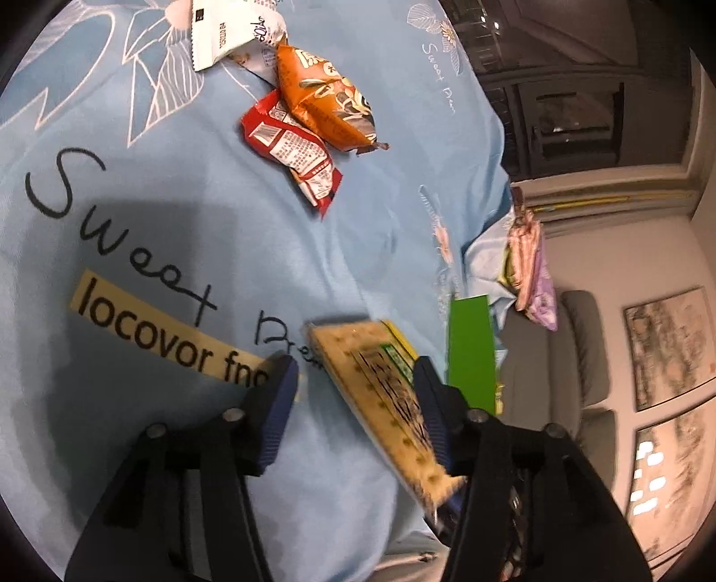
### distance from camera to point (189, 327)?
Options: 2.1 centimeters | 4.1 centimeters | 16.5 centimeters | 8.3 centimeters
8.3 centimeters

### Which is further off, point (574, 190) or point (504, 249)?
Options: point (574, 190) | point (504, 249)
point (574, 190)

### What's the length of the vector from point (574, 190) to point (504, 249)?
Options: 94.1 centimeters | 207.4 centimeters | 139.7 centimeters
94.1 centimeters

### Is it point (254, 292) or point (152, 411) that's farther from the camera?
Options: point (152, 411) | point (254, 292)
point (254, 292)

